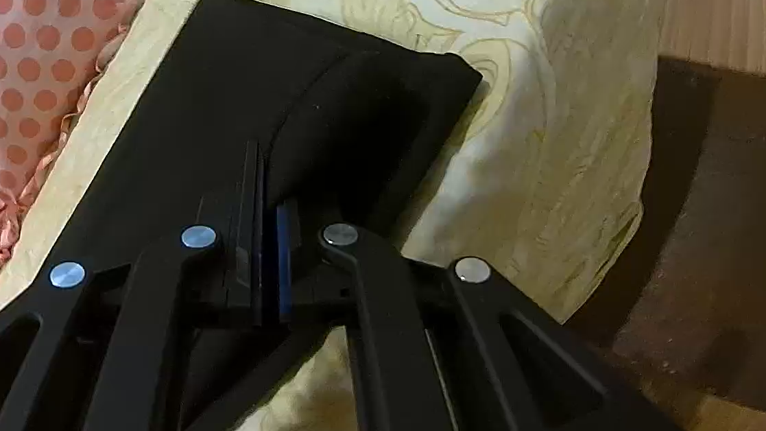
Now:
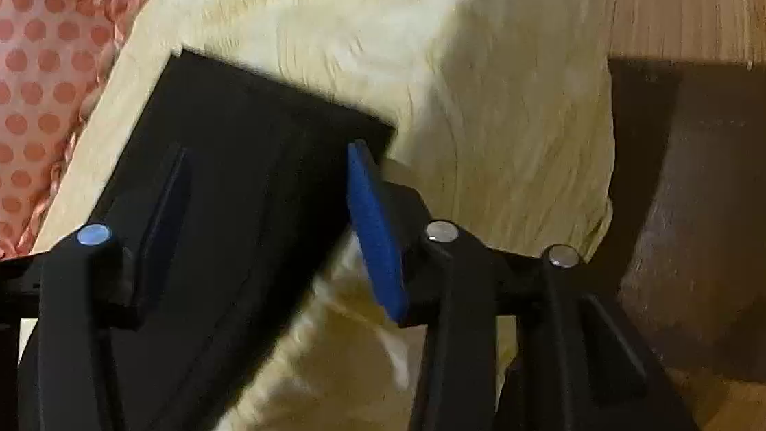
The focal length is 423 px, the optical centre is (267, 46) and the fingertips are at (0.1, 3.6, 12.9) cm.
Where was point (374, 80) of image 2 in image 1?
[465, 28]
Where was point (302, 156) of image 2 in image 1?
[374, 106]
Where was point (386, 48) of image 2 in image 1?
out of view
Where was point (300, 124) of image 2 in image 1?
[372, 71]
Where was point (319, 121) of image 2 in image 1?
[397, 68]
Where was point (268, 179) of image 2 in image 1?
[334, 131]
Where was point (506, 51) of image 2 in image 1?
[593, 19]
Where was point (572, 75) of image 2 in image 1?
[633, 62]
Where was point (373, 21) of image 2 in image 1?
out of view
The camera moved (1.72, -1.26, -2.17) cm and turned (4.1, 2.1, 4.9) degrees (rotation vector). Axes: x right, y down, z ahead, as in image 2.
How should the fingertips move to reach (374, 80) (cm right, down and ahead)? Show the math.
Same point in image 1: (465, 28)
Lens distortion: too large to triangulate
Depth by eye ≈ 13.8 cm
Right of the camera = (x - centre x) × depth / focal length = (374 - 267) × 13.8 / 423 = 3.5 cm
Down from the camera = (y - centre y) × depth / focal length = (80 - 46) × 13.8 / 423 = 1.1 cm
Offset = (right, down, depth) - fingertips = (3.5, 1.1, 13.8) - (0.1, 3.6, 12.9) = (3.4, -2.5, 0.9) cm
If I closed now, would that point be between the fingertips? no
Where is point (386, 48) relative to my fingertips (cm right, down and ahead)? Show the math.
Same point in image 1: out of view, so can't triangulate
Depth by eye ≈ 14.1 cm
Right of the camera = (x - centre x) × depth / focal length = (386 - 267) × 14.1 / 423 = 4.0 cm
Down from the camera = (y - centre y) × depth / focal length = (48 - 46) × 14.1 / 423 = 0.1 cm
Offset = (right, down, depth) - fingertips = (4.0, 0.1, 14.1) - (0.1, 3.6, 12.9) = (3.9, -3.5, 1.2) cm
If I closed now, would that point be between the fingertips? no
